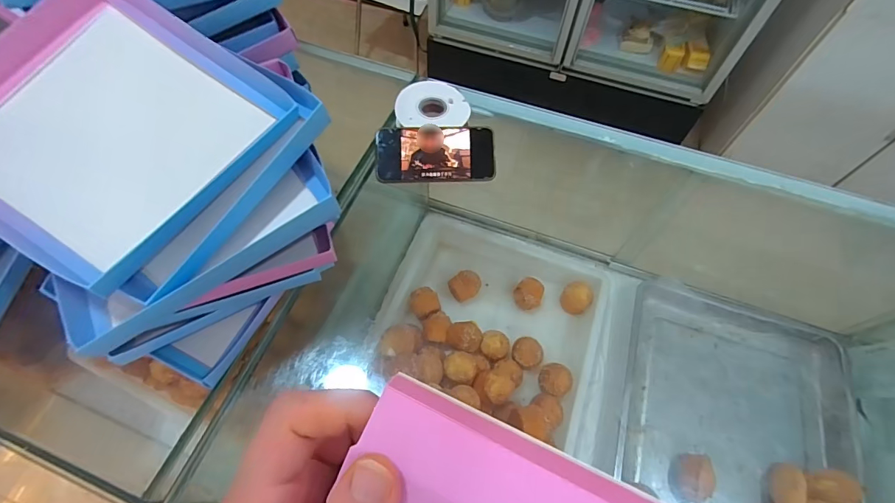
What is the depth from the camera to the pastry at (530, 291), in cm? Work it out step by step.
Edge pixels: (528, 276), (528, 311)
True span across the line of sight ≈ 6.8 cm
Apparent span = 311 − 276 = 35 px
Focal length ≈ 420 px
Distance = focal length × true span / apparent span = 420 × 6.8 / 35 = 81.6 cm
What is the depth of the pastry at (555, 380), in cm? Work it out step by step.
Edge pixels: (556, 362), (556, 397)
True span across the line of sight ≈ 6.2 cm
Apparent span = 397 − 362 = 35 px
Distance = focal length × true span / apparent span = 420 × 6.2 / 35 = 74.4 cm
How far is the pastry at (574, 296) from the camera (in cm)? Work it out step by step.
Edge pixels: (577, 280), (577, 315)
True span across the line of sight ≈ 6.9 cm
Apparent span = 315 − 280 = 35 px
Distance = focal length × true span / apparent span = 420 × 6.9 / 35 = 82.8 cm
